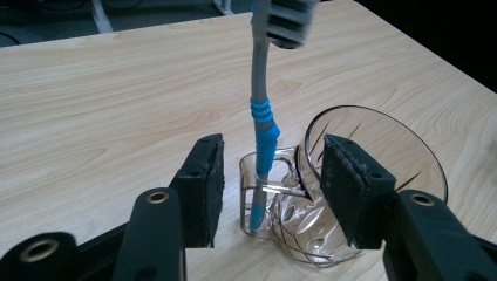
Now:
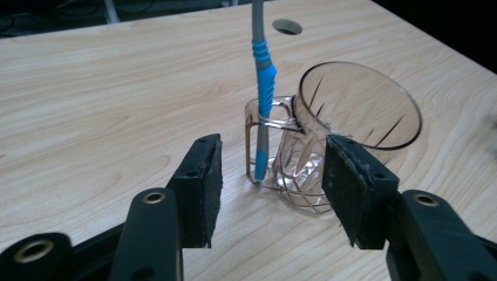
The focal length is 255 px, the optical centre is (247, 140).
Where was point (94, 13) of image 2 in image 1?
[80, 8]
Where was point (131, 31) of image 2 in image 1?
[114, 43]
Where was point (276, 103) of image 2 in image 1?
[276, 157]
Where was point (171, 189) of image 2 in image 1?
on the gripper
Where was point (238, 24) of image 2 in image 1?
[232, 35]
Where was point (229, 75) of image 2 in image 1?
[221, 97]
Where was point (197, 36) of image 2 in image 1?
[187, 51]
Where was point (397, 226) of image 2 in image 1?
on the gripper
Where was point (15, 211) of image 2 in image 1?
out of view
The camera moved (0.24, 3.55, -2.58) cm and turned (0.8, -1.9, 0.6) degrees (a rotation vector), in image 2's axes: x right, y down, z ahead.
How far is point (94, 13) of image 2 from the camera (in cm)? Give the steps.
Match in image 1: (80, 8)
Lens distortion: small
Without the rotation = (80, 8) rotated by (-0.8, 1.9, -0.6) degrees = (92, 17)
Shift in y = 17 - 13 = 4 px, too small to triangulate
Depth ~ 147.8 cm
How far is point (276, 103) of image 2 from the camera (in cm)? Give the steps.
Match in image 1: (276, 157)
Lens distortion: small
Without the rotation = (276, 157) rotated by (-0.8, 1.9, -0.6) degrees = (285, 160)
Shift in y = 160 - 103 = 57 px
Pixels from centre = 160 - 140 = 20 px
Depth = (focal length * move down - pixels from centre * move ahead) / shift = (255 * 3.55 - 20 * (-2.58)) / 57 = (905.25 - (-51.6)) / 57 = 956.85 / 57 = 16.8 cm
